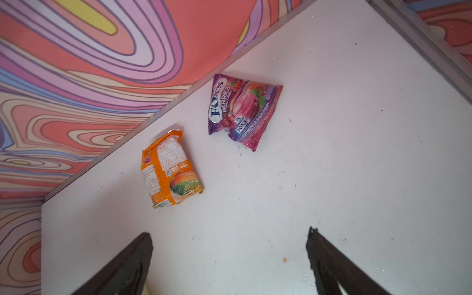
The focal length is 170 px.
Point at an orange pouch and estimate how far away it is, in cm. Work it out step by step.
Position in the image: (171, 179)
Edge pixels: (143, 178), (189, 161)
Span in the image = √((189 - 143)² + (178 - 161)²) = 49 px
Actual span ≈ 11.1 cm
Distance = focal length · actual span / span in the image = 170 · 11.1 / 49 = 38.5 cm
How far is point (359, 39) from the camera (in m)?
0.288
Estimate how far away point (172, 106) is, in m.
0.459
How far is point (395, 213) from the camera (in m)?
0.232
